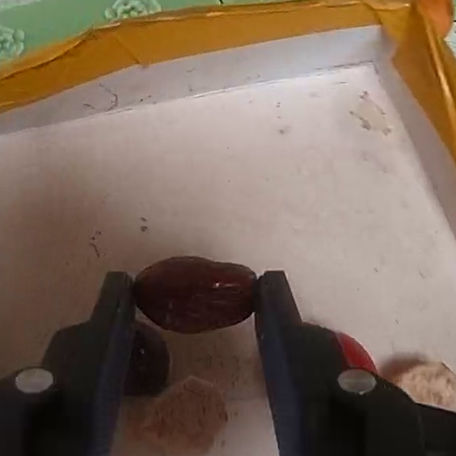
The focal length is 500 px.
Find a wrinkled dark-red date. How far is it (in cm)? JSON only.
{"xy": [188, 295], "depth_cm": 11.3}
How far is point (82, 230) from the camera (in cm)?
16.0
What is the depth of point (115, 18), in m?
0.201
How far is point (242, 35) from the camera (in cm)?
16.2
